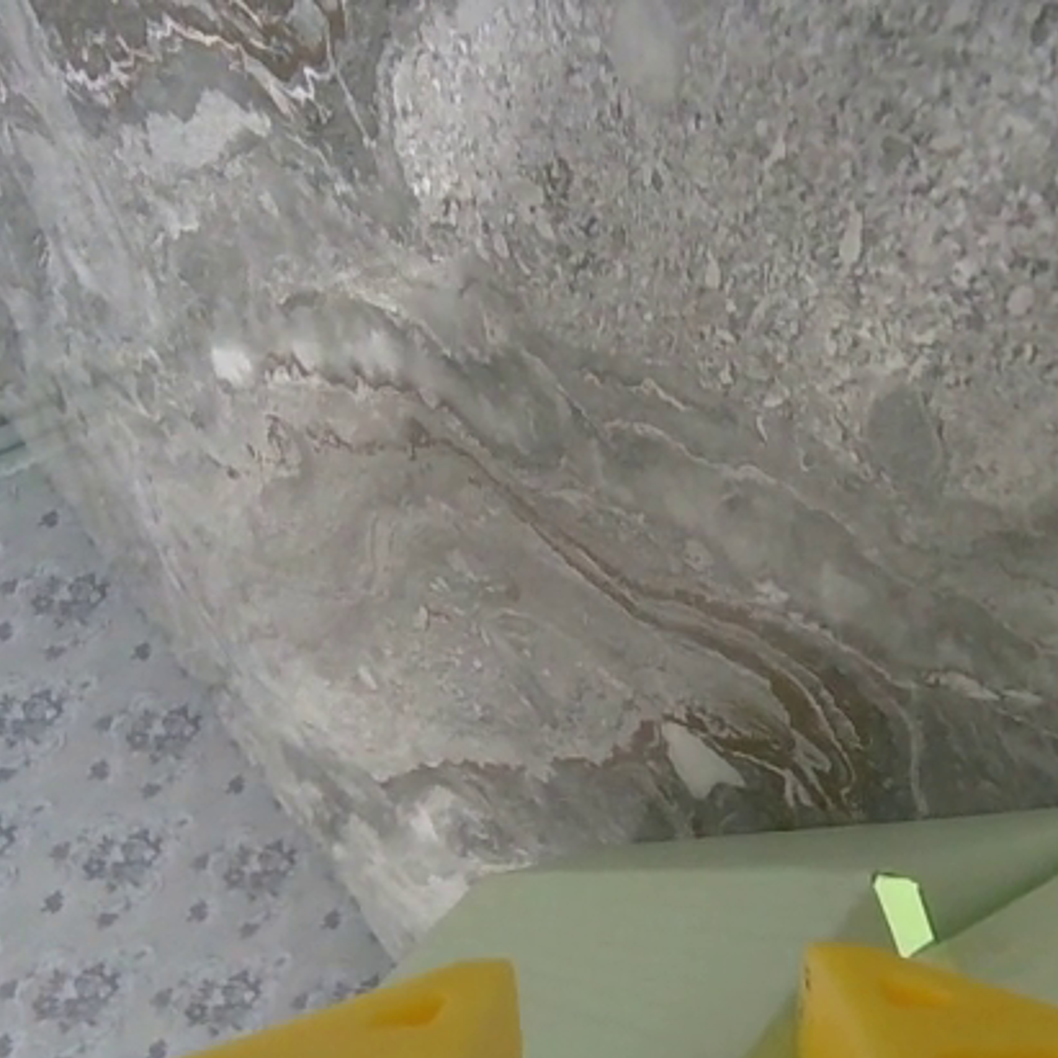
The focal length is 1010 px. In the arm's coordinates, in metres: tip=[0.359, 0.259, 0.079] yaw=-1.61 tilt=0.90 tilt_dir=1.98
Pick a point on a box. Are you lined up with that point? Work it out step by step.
Box: at (1056, 889)
Spot straight below the gripper: (1036, 664)
Gap right in the image ≈ 0.017 m
Gap up in the image ≈ -0.009 m
Image right, in the arm's axes = (cos(yaw), sin(yaw)) = (cos(-1.61), sin(-1.61)) = (-0.039, -0.999)
Image up, in the arm's axes = (-sin(yaw), cos(yaw)) = (0.999, -0.039)
Move = gap right × image right + gap up × image up = 0.017 × (-0.039, -0.999) + (-0.009) × (0.999, -0.039) = (-0.010, -0.017) m
Target = tip + move = (0.359, 0.259) + (-0.010, -0.017) = (0.349, 0.242) m
Distance to move = √((-0.010)² + (-0.017)²) = 0.01972 m
Lined up (within 0.02 m)? 0.01972 < 0.02, so yes
